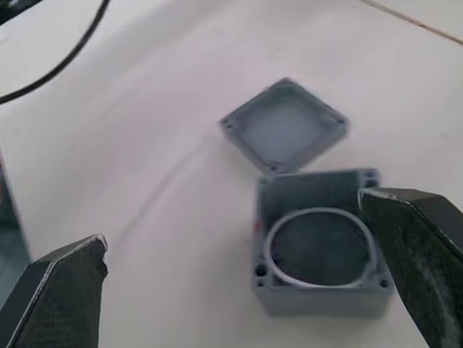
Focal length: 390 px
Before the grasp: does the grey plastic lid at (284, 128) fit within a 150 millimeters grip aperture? Yep.
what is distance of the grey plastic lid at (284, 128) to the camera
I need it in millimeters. 304
